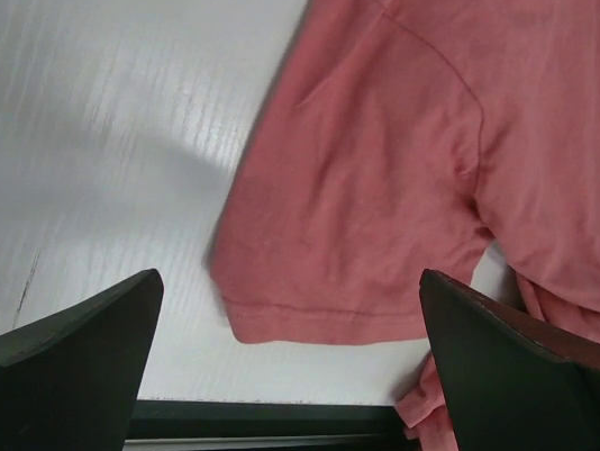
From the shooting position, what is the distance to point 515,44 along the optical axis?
25.6cm

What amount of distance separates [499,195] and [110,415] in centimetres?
26.1

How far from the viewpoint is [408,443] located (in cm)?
32.7

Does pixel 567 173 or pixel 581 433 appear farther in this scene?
pixel 567 173

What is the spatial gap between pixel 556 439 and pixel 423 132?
0.19 meters

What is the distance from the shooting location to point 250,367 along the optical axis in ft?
0.77

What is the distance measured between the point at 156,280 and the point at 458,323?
9.4 cm

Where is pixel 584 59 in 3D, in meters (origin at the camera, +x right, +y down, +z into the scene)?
(0.186, -0.109, 0.289)

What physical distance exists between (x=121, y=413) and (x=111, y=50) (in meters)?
0.12

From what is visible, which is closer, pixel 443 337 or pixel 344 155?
pixel 443 337

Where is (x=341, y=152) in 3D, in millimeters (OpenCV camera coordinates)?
(20, -36, 221)

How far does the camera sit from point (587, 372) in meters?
0.07

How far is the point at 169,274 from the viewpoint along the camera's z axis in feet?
0.65

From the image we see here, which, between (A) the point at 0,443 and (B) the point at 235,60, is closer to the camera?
(A) the point at 0,443

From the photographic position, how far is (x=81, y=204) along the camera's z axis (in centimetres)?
17.2

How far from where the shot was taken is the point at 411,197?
0.827 feet

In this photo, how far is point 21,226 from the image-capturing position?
0.16 metres

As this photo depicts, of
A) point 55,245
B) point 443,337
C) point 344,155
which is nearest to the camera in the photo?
point 443,337

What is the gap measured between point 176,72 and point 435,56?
0.14 m

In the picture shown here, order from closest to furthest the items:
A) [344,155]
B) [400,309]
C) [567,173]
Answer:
[344,155], [400,309], [567,173]

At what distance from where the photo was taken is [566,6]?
267mm

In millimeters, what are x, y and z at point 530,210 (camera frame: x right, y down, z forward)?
(161, -10, 308)

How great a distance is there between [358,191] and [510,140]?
11.6cm
